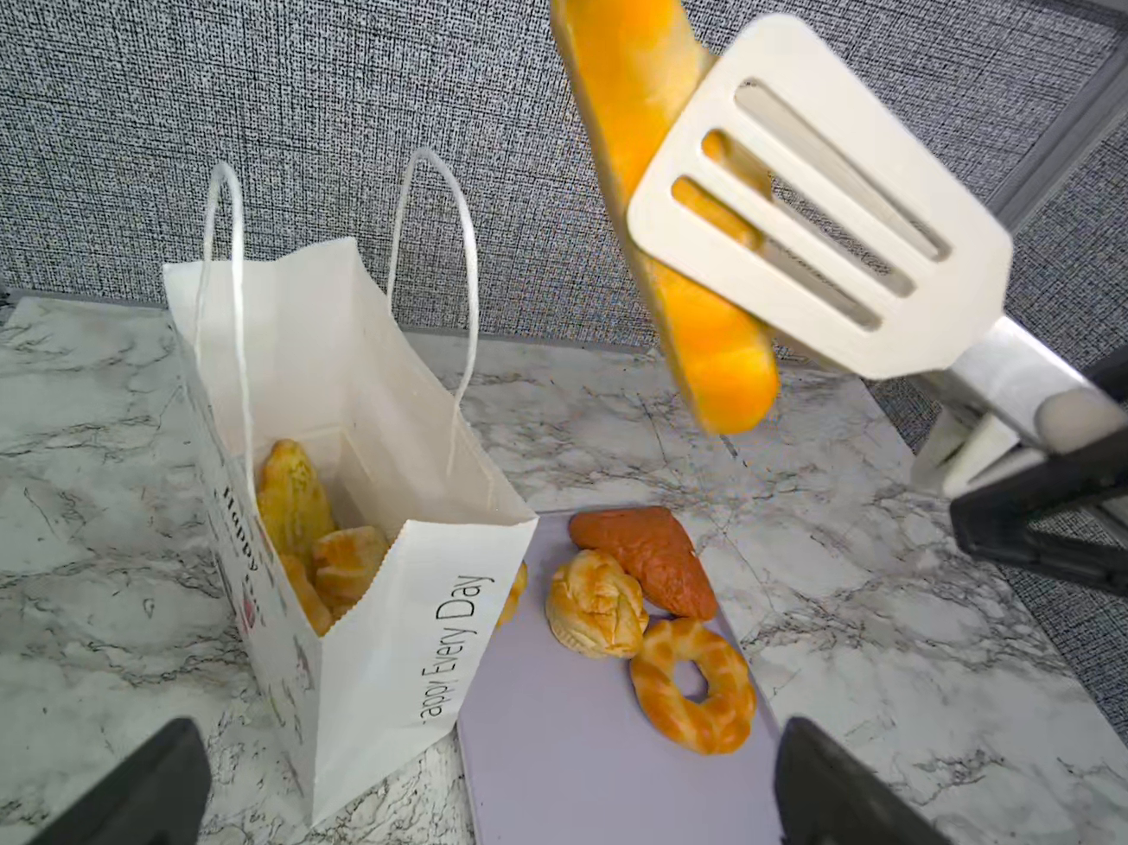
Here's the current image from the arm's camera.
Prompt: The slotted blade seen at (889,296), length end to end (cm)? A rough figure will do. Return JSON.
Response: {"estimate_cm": 9}

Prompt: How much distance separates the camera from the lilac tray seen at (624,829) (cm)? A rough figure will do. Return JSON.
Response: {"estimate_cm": 42}

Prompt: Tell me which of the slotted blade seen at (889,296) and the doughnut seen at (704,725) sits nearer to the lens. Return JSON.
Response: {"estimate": "slotted blade"}

